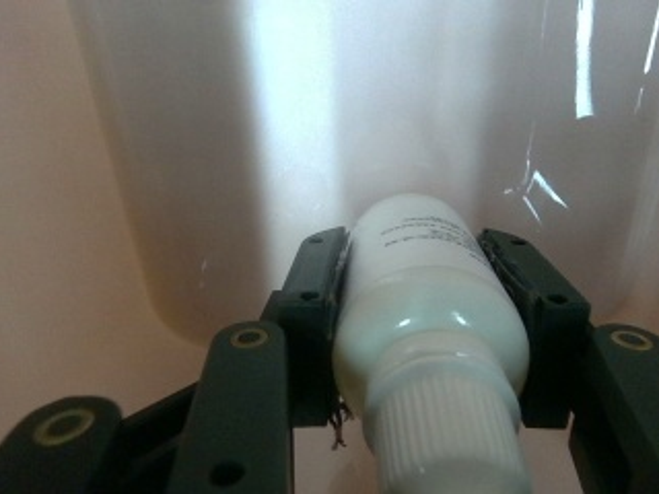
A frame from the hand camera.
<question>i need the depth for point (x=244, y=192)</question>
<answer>0.123 m, roughly.</answer>
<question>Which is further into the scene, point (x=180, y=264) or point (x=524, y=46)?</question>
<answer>Point (x=180, y=264) sits farther back.</answer>
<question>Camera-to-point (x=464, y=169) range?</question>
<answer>The depth is 0.115 m.</answer>
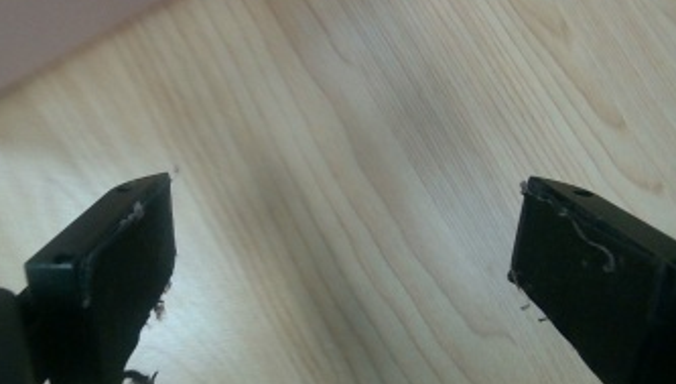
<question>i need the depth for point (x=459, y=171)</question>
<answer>0.196 m, roughly.</answer>
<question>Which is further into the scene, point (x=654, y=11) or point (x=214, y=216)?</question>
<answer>Point (x=654, y=11) sits farther back.</answer>
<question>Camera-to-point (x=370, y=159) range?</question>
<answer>The depth is 0.189 m.</answer>
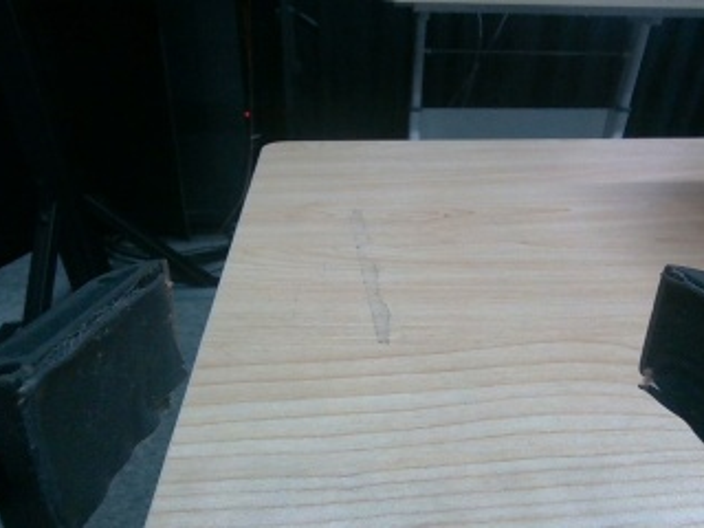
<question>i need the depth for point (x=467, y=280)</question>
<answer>0.264 m, roughly.</answer>
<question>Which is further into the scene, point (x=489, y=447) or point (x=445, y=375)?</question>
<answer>Point (x=445, y=375) sits farther back.</answer>
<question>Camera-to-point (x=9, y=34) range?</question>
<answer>The depth is 0.699 m.</answer>
